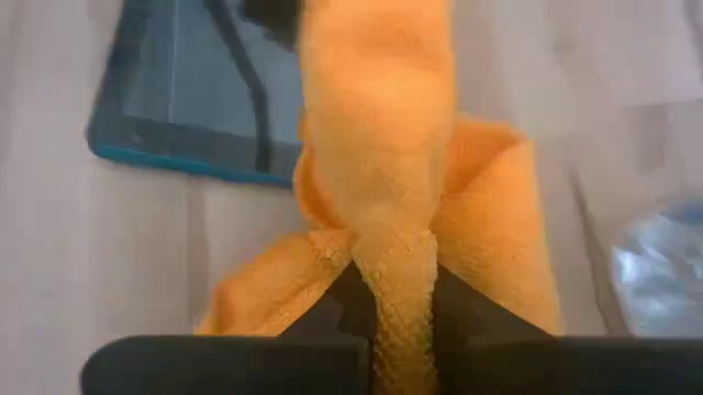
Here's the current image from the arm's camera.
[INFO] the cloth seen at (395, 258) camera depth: 0.079m
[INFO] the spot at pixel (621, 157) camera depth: 0.155m
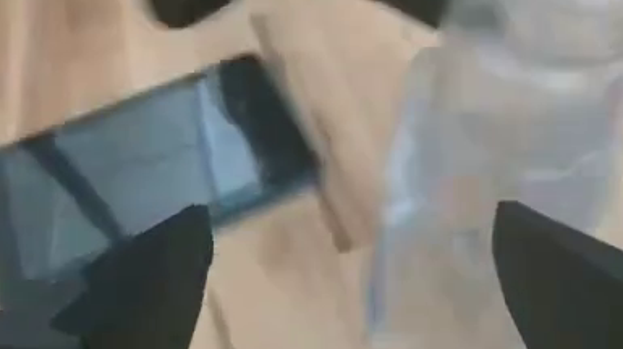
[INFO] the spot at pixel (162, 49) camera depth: 0.374m
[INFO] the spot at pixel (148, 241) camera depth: 0.085m
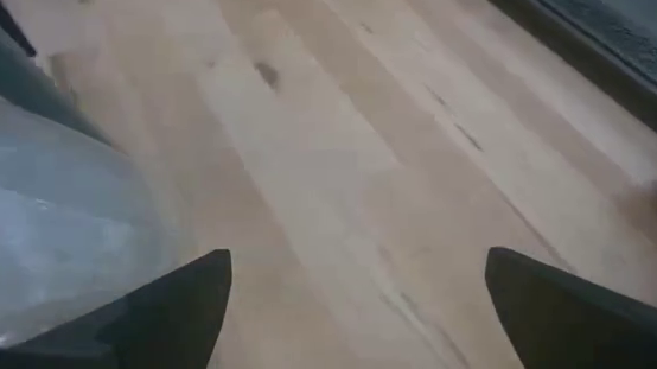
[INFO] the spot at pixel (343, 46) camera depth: 0.304m
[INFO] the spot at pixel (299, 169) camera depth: 0.235m
